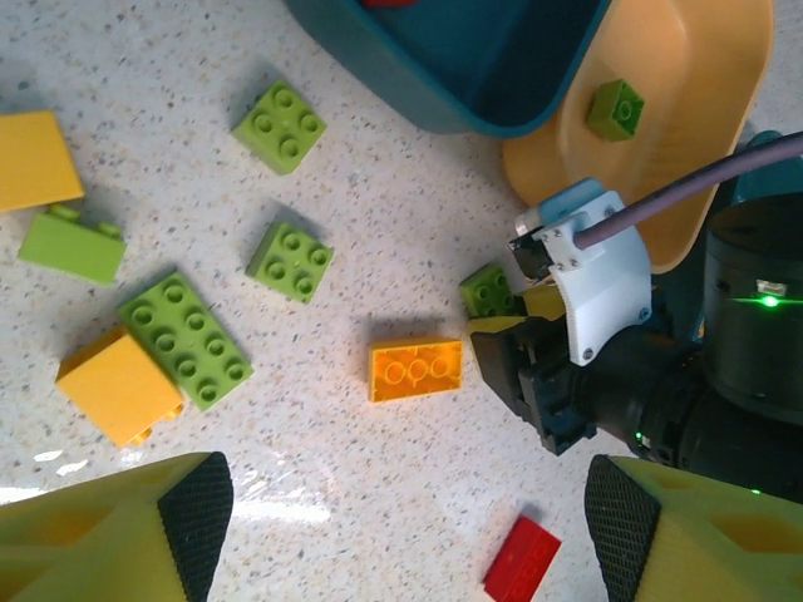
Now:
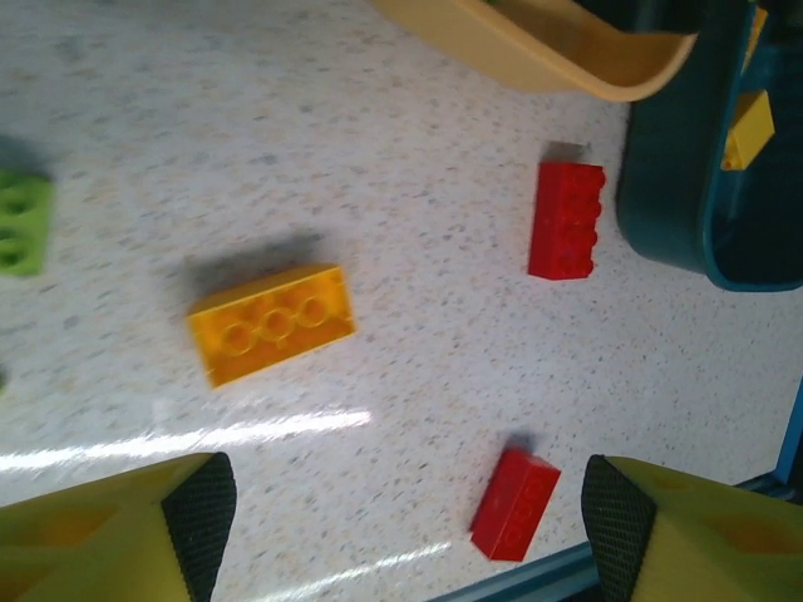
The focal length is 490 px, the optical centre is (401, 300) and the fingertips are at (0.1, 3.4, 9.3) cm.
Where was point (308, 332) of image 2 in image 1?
[432, 380]
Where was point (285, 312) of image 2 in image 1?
[423, 363]
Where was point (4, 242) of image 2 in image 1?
[304, 279]
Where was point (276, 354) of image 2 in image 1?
[412, 390]
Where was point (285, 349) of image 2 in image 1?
[417, 388]
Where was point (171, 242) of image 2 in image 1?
[363, 301]
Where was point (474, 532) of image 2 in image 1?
[487, 583]
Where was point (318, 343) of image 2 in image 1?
[436, 389]
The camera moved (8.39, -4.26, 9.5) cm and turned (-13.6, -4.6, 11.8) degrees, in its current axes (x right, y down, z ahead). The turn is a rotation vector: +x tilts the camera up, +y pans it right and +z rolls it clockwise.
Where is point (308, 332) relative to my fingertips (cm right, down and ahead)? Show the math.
In image 1: (432, 380)
Lens distortion: small
Corrected for the turn = (432, 380) rotated by (13.6, 4.6, -11.8) degrees = (475, 252)
Parallax in x = 475 − 308 = 167 px
Pixels from centre = 475 − 401 = 74 px
Depth = (focal length × move right − pixels from centre × move ahead) ÷ parallax = (490 × 8.39 − 74 × 9.5) ÷ 167 = (4111.1 − 703) ÷ 167 = 3408.1 ÷ 167 = 20.4 cm
Right of the camera = (x − centre x) × depth ÷ focal length = (308 − 401) × 20.4 ÷ 490 = -3.9 cm
Down from the camera = (y − centre y) × depth ÷ focal length = (332 − 300) × 20.4 ÷ 490 = 1.3 cm
Offset = (right, down, depth) − fingertips = (-3.9, 1.3, 20.4) − (0.1, 3.4, 9.3) = (-4.0, -2.1, 11.1) cm
Between the fingers? no
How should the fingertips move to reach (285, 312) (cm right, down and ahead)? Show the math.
In image 1: (423, 363)
Lens distortion: small
Corrected for the turn = (423, 363) rotated by (13.6, 4.6, -11.8) degrees = (463, 237)
Parallax in x = 463 − 285 = 178 px
Pixels from centre = 463 − 401 = 62 px
Depth = (focal length × move right − pixels from centre × move ahead) ÷ parallax = (490 × 8.39 − 62 × 9.5) ÷ 178 = (4111.1 − 589) ÷ 178 = 3522.1 ÷ 178 = 19.8 cm
Right of the camera = (x − centre x) × depth ÷ focal length = (285 − 401) × 19.8 ÷ 490 = -4.7 cm
Down from the camera = (y − centre y) × depth ÷ focal length = (312 − 300) × 19.8 ÷ 490 = 0.5 cm
Offset = (right, down, depth) − fingertips = (-4.7, 0.5, 19.8) − (0.1, 3.4, 9.3) = (-4.8, -2.9, 10.5) cm
Between the fingers? no
